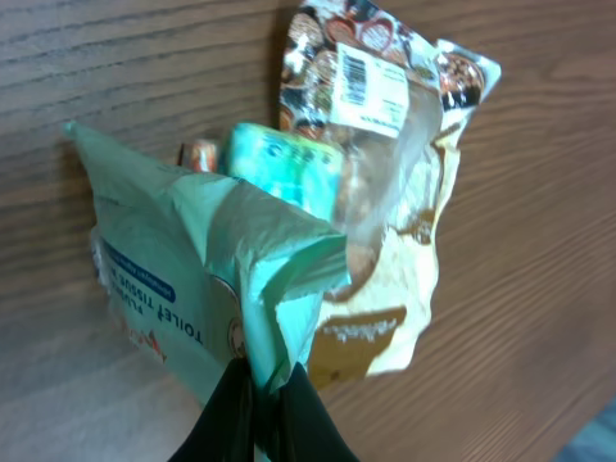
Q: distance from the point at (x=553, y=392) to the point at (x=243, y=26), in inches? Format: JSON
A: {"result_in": 19.3}
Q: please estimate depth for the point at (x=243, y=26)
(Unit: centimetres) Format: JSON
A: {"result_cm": 20.8}
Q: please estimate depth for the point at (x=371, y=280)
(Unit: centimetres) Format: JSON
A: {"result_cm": 25.7}
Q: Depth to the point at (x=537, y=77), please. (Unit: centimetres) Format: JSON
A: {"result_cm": 36.3}
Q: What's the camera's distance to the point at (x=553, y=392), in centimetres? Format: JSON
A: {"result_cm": 47.7}
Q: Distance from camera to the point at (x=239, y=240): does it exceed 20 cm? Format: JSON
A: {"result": false}
